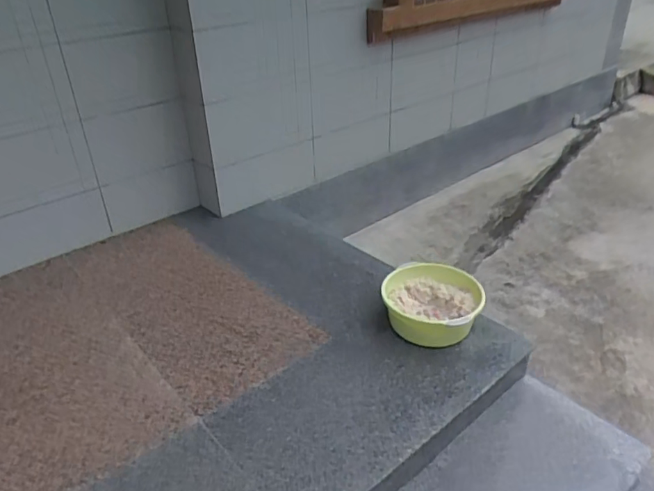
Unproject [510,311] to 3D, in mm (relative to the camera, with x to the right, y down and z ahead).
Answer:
(838, 301, 2383)

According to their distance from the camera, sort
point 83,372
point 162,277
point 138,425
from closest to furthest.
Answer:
point 138,425 < point 83,372 < point 162,277

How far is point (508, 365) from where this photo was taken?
1.59 meters

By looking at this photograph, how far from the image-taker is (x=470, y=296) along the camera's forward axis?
5.562 feet

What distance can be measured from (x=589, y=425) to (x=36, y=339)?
1706mm

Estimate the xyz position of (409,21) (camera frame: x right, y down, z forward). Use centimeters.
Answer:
(36.2, -98.8, 229.8)

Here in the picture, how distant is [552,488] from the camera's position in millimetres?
1383

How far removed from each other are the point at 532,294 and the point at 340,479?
1555 mm

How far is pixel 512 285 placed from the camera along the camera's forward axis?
2.54 meters

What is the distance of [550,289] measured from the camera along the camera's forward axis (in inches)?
97.95

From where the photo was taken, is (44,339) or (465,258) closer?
(44,339)

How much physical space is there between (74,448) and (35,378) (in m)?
0.31

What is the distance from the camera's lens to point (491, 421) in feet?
5.19

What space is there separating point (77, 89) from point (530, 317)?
2079 mm

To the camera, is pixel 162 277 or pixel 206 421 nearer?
pixel 206 421

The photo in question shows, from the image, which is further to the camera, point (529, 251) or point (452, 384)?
point (529, 251)

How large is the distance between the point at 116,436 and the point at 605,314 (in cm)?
202.6

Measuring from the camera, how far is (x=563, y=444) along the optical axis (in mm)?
1482

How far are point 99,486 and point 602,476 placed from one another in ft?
4.27

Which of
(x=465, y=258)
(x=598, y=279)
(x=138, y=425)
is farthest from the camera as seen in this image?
(x=465, y=258)

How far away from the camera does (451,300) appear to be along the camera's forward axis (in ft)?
5.63

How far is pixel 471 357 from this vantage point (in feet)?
5.36

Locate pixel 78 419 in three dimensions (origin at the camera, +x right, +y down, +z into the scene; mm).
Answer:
(-688, 481, 1418)
